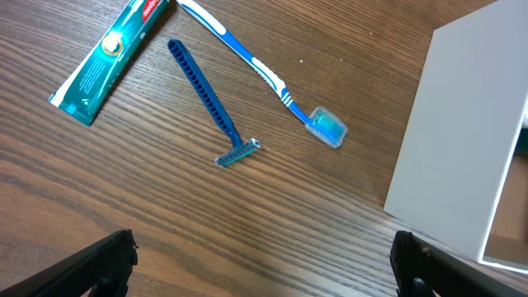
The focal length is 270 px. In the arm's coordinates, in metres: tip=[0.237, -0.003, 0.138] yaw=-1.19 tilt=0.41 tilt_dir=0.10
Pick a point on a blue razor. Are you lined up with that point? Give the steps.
Blue razor: at (242, 148)
Going straight down, the gripper lands at: (243, 175)
Error right in the picture ~ -0.001 m
Error up in the picture ~ 0.024 m
Picture right, in the arm's axes = (cos(yaw), sin(yaw)) = (cos(-1.19), sin(-1.19)) = (0.372, -0.928)
Picture up, in the arm's axes = (-sin(yaw), cos(yaw)) = (0.928, 0.372)
Move = error right * picture right + error up * picture up = -0.001 * (0.372, -0.928) + 0.024 * (0.928, 0.372) = (0.022, 0.010) m
New position = tip + move = (0.237, -0.003) + (0.022, 0.010) = (0.259, 0.007) m
Length of the move = sqrt(0.022**2 + 0.010**2) = 0.024 m
Lined up (within 0.02 m)? 0.024 >= 0.02, so no
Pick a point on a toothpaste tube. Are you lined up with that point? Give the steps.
Toothpaste tube: at (79, 96)
Going straight down, the gripper lands at: (243, 175)
Error right in the picture ~ -0.133 m
Error up in the picture ~ 0.066 m
Picture right, in the arm's axes = (cos(yaw), sin(yaw)) = (cos(-1.19), sin(-1.19)) = (0.372, -0.928)
Picture up, in the arm's axes = (-sin(yaw), cos(yaw)) = (0.928, 0.372)
Move = error right * picture right + error up * picture up = -0.133 * (0.372, -0.928) + 0.066 * (0.928, 0.372) = (0.012, 0.148) m
New position = tip + move = (0.237, -0.003) + (0.012, 0.148) = (0.249, 0.145) m
Length of the move = sqrt(0.012**2 + 0.148**2) = 0.148 m
Lined up (within 0.02 m)? 0.148 >= 0.02, so no
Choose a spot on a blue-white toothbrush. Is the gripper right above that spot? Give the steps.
Blue-white toothbrush: at (323, 124)
Going straight down, the gripper lands at: (243, 175)
Error right in the picture ~ 0.071 m
Error up in the picture ~ 0.047 m
Picture right, in the arm's axes = (cos(yaw), sin(yaw)) = (cos(-1.19), sin(-1.19)) = (0.372, -0.928)
Picture up, in the arm's axes = (-sin(yaw), cos(yaw)) = (0.928, 0.372)
Move = error right * picture right + error up * picture up = 0.071 * (0.372, -0.928) + 0.047 * (0.928, 0.372) = (0.070, -0.048) m
New position = tip + move = (0.237, -0.003) + (0.070, -0.048) = (0.307, -0.051) m
Length of the move = sqrt(0.070**2 + (-0.048)**2) = 0.085 m
Lined up (within 0.02 m)? 0.085 >= 0.02, so no
